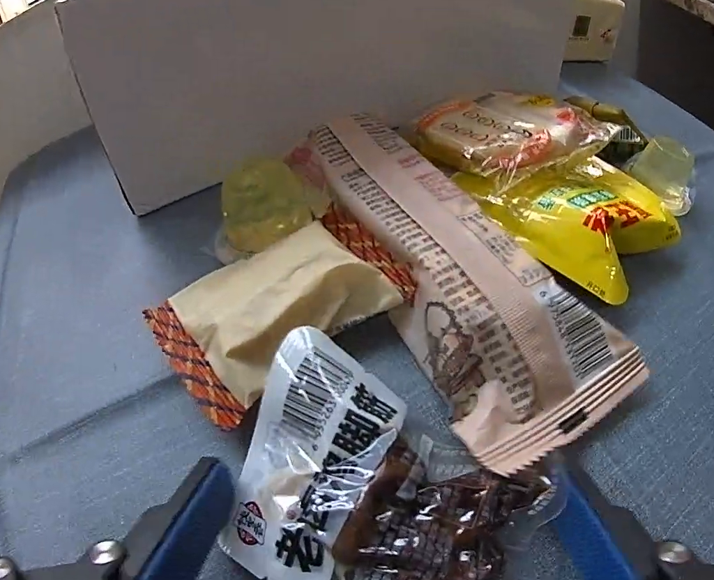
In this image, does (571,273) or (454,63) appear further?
(454,63)

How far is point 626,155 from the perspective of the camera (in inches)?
7.51

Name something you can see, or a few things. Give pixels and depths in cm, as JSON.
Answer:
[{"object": "overlapping long pink packet", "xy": [468, 294], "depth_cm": 12.3}, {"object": "white box", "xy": [316, 50], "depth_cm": 18.3}, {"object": "vacuum-packed meat snack", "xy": [399, 524], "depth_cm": 9.3}]

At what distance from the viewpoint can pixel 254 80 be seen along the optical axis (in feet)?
0.594

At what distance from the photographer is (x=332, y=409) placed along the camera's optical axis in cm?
10.9

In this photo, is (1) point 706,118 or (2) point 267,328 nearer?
(2) point 267,328

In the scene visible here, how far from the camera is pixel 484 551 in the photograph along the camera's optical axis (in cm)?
8.7

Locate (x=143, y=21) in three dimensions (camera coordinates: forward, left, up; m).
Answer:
(0.136, 0.089, 0.114)

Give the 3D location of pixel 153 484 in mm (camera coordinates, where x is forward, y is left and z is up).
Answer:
(114, 66, -58)

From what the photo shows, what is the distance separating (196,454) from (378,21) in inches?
8.01

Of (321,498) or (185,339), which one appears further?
(185,339)

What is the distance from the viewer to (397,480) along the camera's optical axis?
9.8 centimetres

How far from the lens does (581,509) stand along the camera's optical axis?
7.8 centimetres

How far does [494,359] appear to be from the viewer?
119 millimetres

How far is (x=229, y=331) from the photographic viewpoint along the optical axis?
12.9cm

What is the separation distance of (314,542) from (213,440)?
0.048 metres

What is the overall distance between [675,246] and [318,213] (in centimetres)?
17.4

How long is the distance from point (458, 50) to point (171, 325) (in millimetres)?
205
